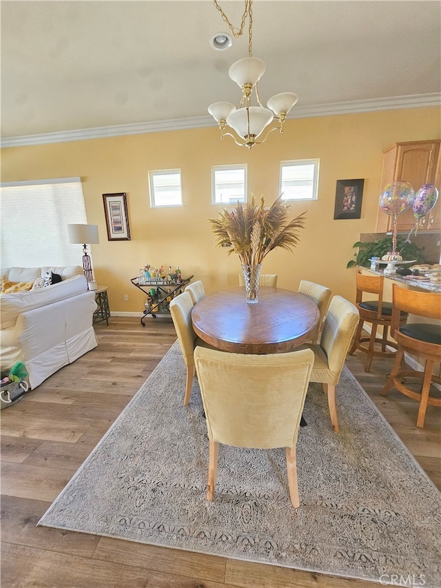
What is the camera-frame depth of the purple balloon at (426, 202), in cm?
248.6
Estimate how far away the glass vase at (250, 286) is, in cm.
184.8
